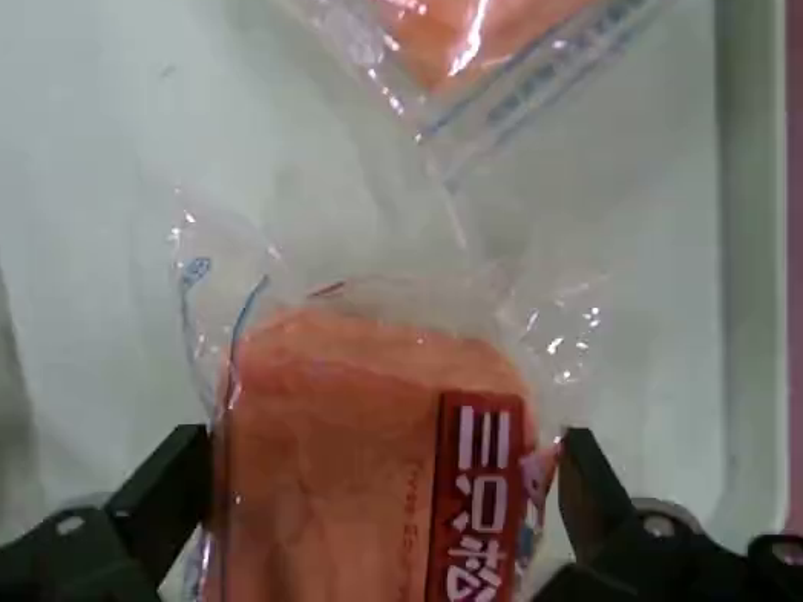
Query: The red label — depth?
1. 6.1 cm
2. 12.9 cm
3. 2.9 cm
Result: 2
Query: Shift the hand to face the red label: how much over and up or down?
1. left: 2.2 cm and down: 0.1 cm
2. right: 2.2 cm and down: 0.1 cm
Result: 2
